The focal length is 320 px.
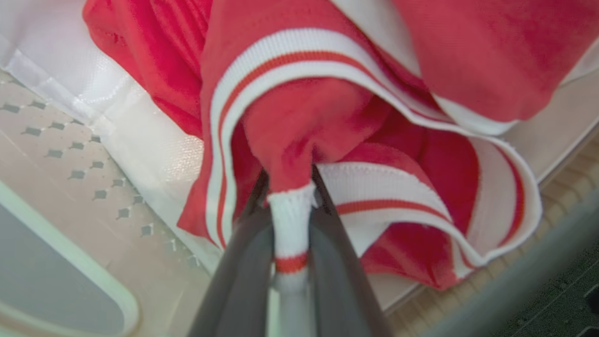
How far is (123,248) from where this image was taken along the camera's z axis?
120 mm

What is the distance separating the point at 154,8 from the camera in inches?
4.92

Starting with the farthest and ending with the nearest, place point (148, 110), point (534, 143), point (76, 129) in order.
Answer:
point (148, 110)
point (76, 129)
point (534, 143)

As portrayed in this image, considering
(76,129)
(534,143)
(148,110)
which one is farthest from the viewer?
(148,110)

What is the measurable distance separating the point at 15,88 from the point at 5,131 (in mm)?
25

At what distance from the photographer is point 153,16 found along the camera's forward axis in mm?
128

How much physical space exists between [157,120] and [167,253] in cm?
7.2

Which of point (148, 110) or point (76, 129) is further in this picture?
point (148, 110)

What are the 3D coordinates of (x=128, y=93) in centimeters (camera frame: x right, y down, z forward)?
(-9.4, -4.2, 16.3)

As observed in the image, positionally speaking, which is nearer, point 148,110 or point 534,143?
point 534,143

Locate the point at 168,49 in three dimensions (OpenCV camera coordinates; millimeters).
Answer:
(-57, -53, 130)

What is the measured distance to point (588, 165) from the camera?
0.336 ft

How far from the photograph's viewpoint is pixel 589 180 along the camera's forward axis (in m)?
0.099

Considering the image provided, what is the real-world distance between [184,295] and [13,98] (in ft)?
0.350

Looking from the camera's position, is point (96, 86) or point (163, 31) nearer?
point (163, 31)

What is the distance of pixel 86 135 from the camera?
14.2 centimetres

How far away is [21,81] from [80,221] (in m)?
0.069

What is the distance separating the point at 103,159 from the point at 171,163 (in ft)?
0.105

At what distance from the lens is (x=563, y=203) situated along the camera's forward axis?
9.9cm

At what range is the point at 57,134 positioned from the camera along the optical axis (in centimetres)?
12.7

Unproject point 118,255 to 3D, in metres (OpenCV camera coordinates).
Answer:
(-0.069, 0.033, 0.116)

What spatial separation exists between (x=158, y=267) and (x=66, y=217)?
4.0cm

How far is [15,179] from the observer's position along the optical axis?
0.100 m
